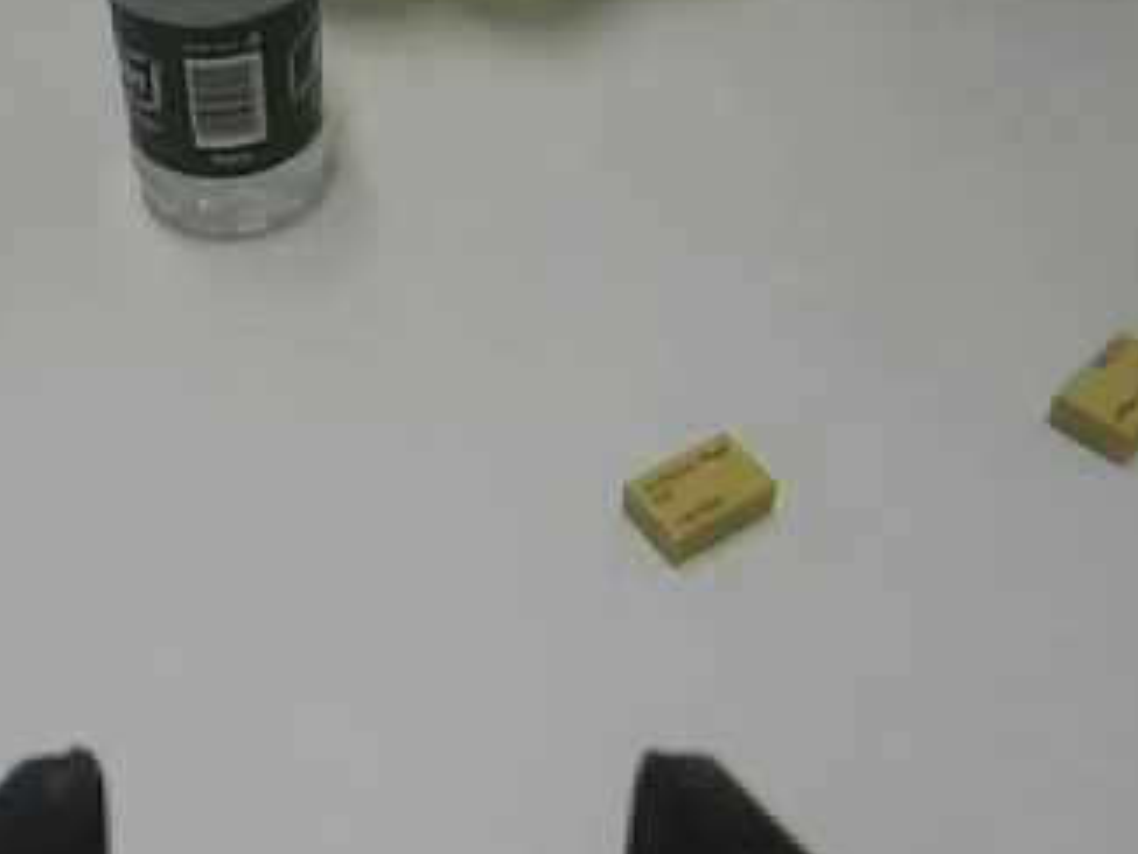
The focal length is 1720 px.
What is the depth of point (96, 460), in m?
0.455
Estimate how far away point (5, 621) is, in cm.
42.2
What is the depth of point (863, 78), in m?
0.546
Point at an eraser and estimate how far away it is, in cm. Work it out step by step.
Location: (716, 488)
Endpoints: (643, 528), (757, 466)
Apparent span = √((757 − 643)² + (528 − 466)²) = 130 px
Real span ≈ 3.4 cm
Distance = focal length × real span ÷ apparent span = 1720 × 3.4 ÷ 130 = 45.0 cm
